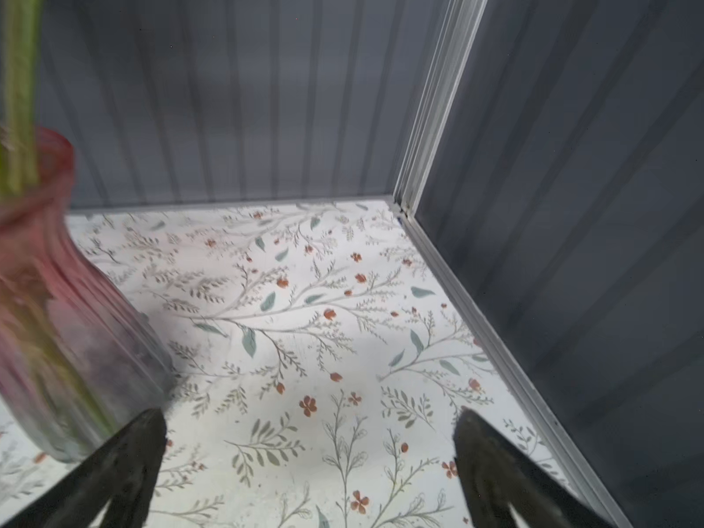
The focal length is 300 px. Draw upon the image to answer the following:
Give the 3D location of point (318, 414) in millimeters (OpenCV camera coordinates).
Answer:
(-33, 131, 277)

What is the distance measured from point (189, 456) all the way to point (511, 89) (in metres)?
0.497

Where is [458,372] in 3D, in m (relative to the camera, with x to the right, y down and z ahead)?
(0.109, 0.108, 0.338)

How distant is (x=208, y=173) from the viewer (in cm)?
46.6

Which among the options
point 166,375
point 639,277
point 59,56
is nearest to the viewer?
point 166,375

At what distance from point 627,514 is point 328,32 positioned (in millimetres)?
584

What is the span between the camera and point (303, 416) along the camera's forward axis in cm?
27.2

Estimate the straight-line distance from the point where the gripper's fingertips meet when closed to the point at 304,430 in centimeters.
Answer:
19.6

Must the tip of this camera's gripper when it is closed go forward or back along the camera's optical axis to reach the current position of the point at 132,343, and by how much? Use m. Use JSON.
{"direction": "forward", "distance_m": 0.097}

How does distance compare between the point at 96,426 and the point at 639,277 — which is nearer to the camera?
the point at 96,426

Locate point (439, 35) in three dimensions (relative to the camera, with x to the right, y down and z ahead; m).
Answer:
(0.124, -0.312, 0.448)

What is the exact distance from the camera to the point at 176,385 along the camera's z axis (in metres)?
0.266

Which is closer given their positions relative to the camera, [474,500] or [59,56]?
[474,500]

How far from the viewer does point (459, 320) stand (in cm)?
38.8

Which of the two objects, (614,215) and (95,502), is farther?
(614,215)

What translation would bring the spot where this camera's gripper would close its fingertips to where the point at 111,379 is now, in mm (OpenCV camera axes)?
(-147, 25, 86)

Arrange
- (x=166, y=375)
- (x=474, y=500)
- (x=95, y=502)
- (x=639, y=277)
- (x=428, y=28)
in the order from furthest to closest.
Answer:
(x=428, y=28) > (x=639, y=277) > (x=166, y=375) > (x=474, y=500) > (x=95, y=502)

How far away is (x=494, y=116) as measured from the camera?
410mm

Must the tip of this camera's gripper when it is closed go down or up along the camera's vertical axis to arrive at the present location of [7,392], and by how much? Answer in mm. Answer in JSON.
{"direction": "down", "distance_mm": 22}

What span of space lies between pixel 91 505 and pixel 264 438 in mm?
218

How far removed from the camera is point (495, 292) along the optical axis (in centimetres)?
43.5

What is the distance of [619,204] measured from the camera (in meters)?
0.295

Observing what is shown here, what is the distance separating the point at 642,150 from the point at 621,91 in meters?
0.052

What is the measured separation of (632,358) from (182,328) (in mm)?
428

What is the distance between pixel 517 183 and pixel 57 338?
452mm

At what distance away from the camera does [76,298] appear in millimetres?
146

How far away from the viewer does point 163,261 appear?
36.4cm
